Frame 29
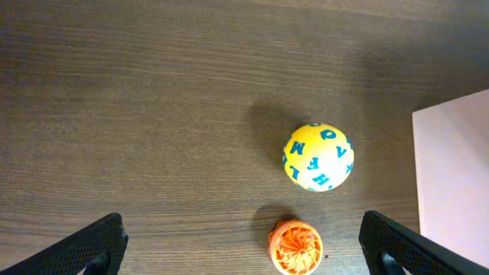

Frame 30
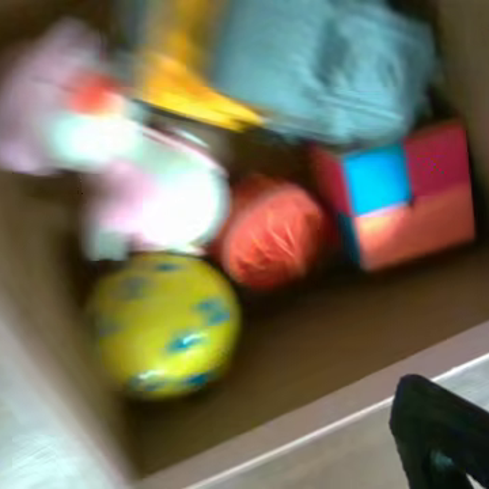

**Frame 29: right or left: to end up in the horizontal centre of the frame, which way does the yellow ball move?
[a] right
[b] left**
[b]

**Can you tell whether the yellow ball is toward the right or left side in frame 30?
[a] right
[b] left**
[b]

